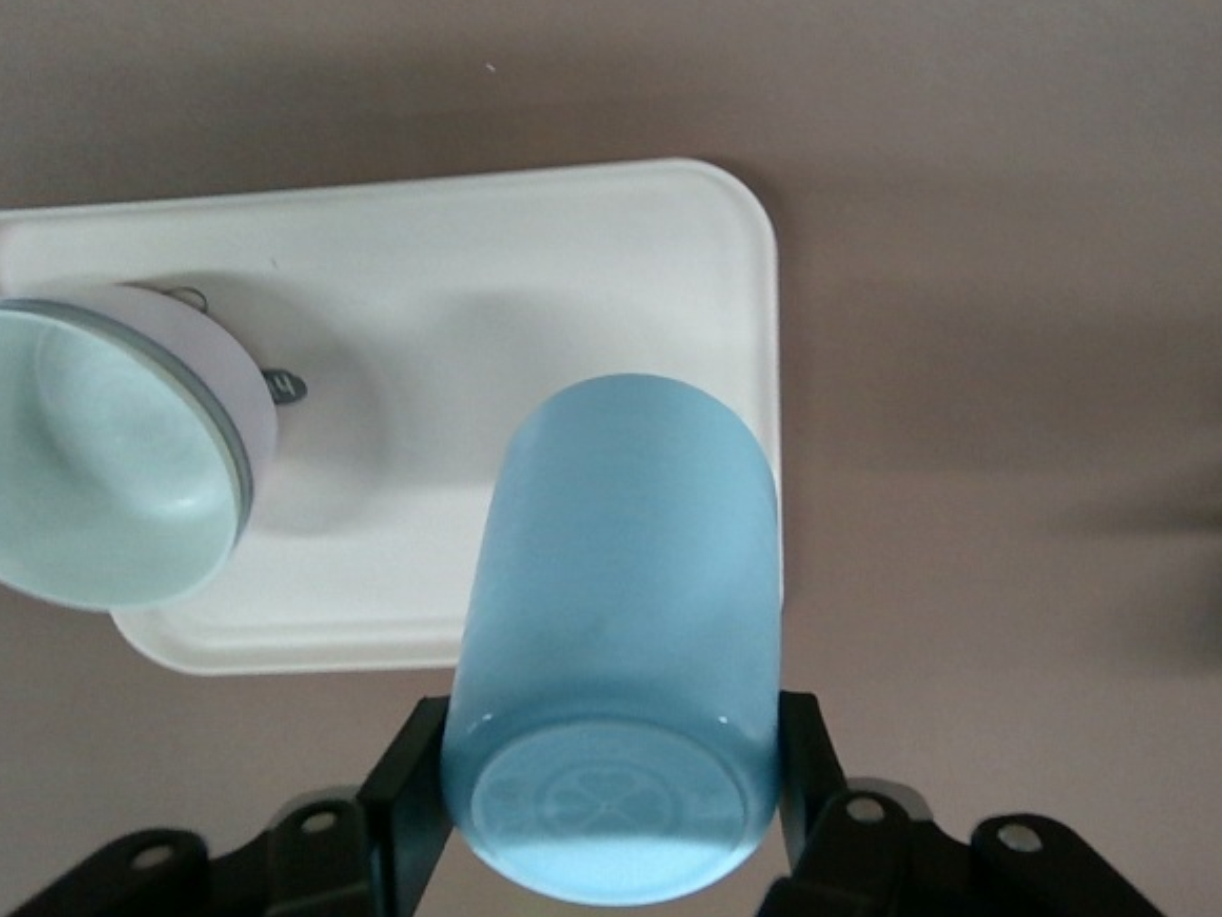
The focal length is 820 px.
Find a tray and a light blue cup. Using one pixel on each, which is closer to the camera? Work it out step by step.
Tray: at (432, 306), depth ≈ 30.9 cm
Light blue cup: at (614, 772), depth ≈ 12.5 cm
Compare the depths: 12.5 < 30.9
Answer: light blue cup
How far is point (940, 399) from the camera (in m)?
0.33
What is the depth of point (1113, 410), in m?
0.33
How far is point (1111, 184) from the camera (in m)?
0.29
